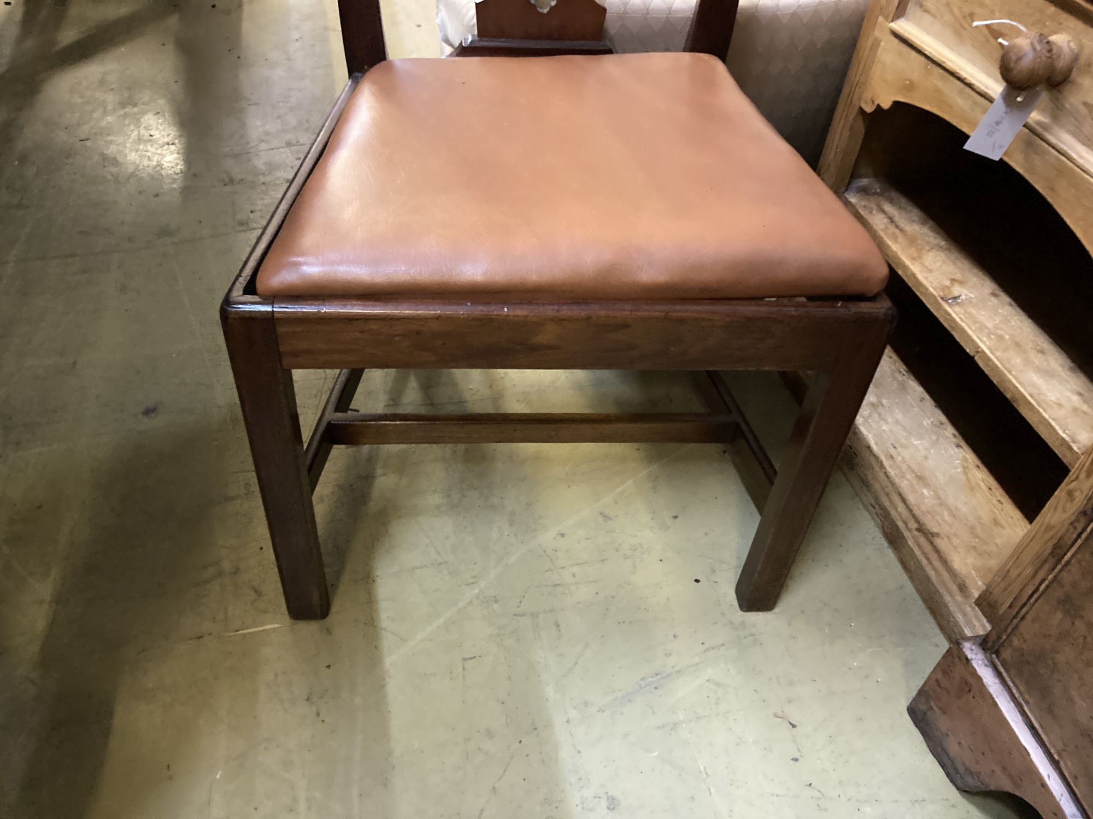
The leg foot located at (277, 460) appears at a camera distance of 94.9 cm.
For the leg foot located at (277, 460), the width is 4.2 cm.
Based on the photo, the length of the leather seat cushion is estimated at 45.4 cm.
In camera coordinates, the leather seat cushion has a depth of 90.2 cm.
